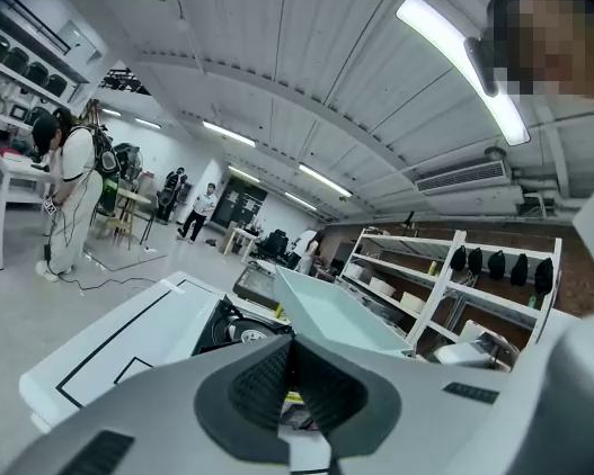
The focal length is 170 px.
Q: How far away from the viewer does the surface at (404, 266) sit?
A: Roughly 277.1 centimeters from the viewpoint.
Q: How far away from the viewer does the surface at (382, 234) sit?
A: Roughly 292.1 centimeters from the viewpoint.
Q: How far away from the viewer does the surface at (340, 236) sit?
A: Roughly 518.0 centimeters from the viewpoint.
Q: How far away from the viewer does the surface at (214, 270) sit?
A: Roughly 286.2 centimeters from the viewpoint.
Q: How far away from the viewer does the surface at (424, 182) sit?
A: Roughly 209.5 centimeters from the viewpoint.
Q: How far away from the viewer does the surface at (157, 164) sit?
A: Roughly 383.9 centimeters from the viewpoint.
